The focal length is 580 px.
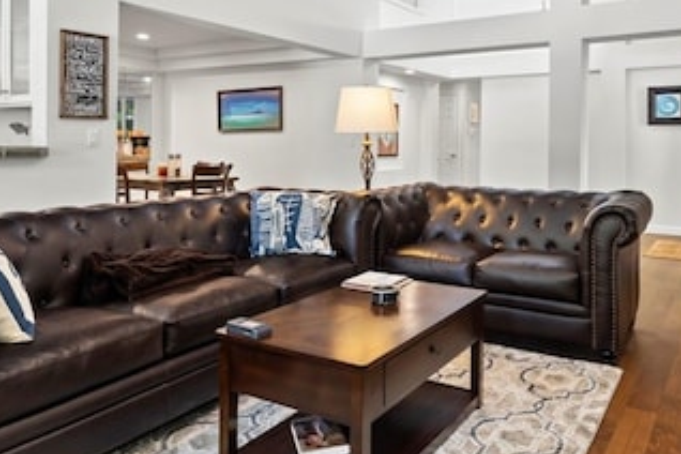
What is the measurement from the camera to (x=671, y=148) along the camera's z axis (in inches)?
246

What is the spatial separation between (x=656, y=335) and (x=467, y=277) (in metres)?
1.18

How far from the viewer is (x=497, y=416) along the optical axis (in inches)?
93.0

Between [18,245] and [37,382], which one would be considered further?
[18,245]

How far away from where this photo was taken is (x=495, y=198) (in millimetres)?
3779

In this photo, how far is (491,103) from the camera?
816 cm

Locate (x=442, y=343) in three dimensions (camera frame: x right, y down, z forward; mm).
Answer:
(385, 410, 2130)

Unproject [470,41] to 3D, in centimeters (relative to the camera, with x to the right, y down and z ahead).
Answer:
(128, -180, 532)

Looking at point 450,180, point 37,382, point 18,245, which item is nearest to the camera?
point 37,382

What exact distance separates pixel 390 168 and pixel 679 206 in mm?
3830

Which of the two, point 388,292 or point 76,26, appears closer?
point 388,292

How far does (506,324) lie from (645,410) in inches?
34.4

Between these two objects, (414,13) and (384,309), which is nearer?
(384,309)

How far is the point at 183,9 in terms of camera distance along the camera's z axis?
4.36 meters

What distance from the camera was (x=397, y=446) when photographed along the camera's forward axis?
206 cm

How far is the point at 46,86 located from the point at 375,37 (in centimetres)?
330

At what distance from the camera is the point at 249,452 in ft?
6.87

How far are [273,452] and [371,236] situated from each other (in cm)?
155

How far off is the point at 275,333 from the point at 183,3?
10.6 feet

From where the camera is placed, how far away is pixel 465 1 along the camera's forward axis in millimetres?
7460

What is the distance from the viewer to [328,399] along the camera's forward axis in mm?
1794

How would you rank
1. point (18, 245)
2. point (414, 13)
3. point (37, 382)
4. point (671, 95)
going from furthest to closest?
point (414, 13) → point (671, 95) → point (18, 245) → point (37, 382)

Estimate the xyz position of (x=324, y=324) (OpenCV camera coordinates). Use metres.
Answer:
(-0.03, 0.32, 2.07)
